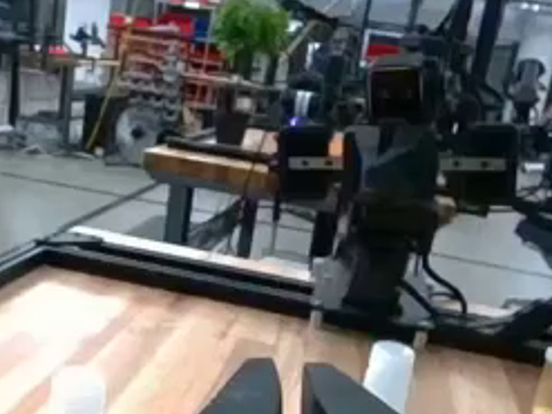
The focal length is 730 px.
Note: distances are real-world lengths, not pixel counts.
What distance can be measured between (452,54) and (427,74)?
67 millimetres

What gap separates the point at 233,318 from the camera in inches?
28.55

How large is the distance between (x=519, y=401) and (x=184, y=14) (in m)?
4.450

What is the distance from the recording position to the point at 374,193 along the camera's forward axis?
719 millimetres

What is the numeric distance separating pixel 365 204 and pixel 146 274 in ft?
0.818

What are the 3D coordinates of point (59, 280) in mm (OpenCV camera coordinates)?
(-231, 79, 753)

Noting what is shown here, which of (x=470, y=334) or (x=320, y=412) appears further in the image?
(x=470, y=334)

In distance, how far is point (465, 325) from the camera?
740mm

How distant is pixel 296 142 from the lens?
0.639 m

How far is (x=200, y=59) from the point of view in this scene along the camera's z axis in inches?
181.16

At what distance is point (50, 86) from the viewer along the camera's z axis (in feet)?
17.498

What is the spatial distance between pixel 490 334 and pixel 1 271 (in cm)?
49.6

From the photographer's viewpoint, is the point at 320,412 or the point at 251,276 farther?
the point at 251,276

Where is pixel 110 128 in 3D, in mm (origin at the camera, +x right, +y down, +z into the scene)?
(-1145, -529, 4991)

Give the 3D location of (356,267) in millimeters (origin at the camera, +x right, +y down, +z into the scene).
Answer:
(81, 63, 744)

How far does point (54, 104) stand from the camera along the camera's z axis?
5338mm

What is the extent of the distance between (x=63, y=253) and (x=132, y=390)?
303 mm

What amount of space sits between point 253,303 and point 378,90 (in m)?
0.278

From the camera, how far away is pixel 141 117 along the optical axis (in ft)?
16.192

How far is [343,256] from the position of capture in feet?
2.537
